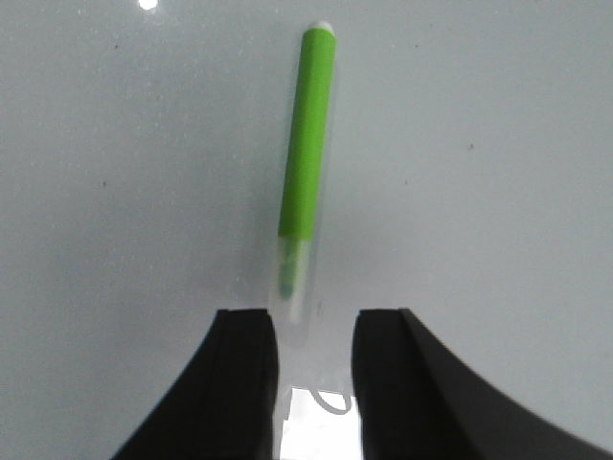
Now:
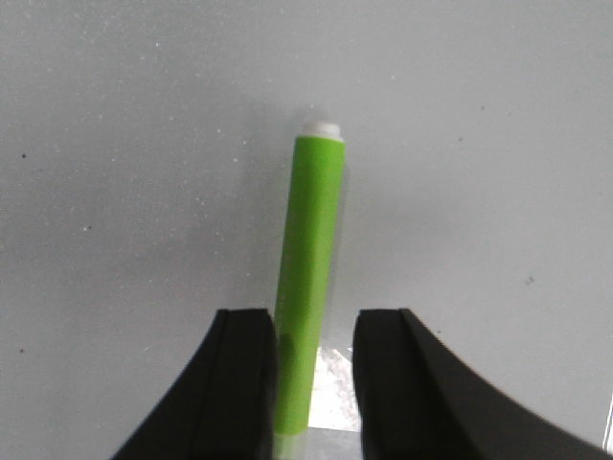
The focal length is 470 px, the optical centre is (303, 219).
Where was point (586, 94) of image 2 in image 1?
[498, 28]
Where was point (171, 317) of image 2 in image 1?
[216, 166]
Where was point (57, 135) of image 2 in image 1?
[145, 42]
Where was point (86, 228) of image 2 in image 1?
[160, 103]
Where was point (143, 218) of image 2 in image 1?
[198, 98]
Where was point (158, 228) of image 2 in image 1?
[209, 105]
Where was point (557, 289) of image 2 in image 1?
[488, 158]
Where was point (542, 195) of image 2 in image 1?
[473, 93]
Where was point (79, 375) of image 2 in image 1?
[149, 203]
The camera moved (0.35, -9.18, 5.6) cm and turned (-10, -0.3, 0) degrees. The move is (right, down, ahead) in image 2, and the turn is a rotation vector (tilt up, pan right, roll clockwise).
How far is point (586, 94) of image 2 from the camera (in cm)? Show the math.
In image 1: (498, 28)
Lens distortion: small
Corrected for the turn = (498, 28) rotated by (10, 0.3, 0) degrees = (519, -77)
Disparity in y = -77 - 94 = -171 px
Pixels from centre = -77 - 219 = -296 px
Depth = (focal length * move down - pixels from centre * move ahead) / disparity = (470 * (-9.18) - (-296) * 5.6) / (-171) = (-4314.6 - (-1657.6)) / (-171) = -2657 / (-171) = 15.5 cm
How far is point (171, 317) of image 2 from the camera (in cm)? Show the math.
In image 1: (216, 166)
Lens distortion: small
Corrected for the turn = (216, 166) rotated by (10, 0.3, 0) degrees = (215, 80)
Disparity in y = 80 - 317 = -237 px
Pixels from centre = 80 - 219 = -139 px
Depth = (focal length * move down - pixels from centre * move ahead) / disparity = (470 * (-9.18) - (-139) * 5.6) / (-237) = (-4314.6 - (-778.4)) / (-237) = -3536.2 / (-237) = 14.9 cm
